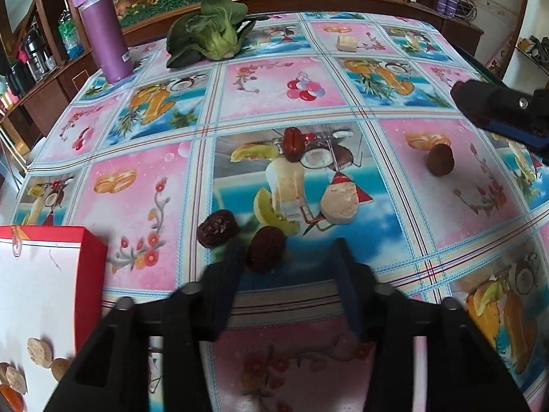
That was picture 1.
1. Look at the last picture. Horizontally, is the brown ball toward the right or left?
Right
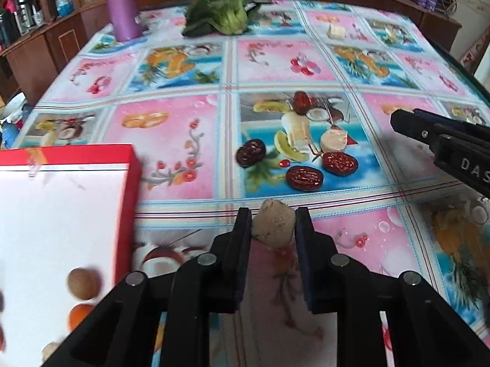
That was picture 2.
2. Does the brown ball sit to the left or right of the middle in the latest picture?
Left
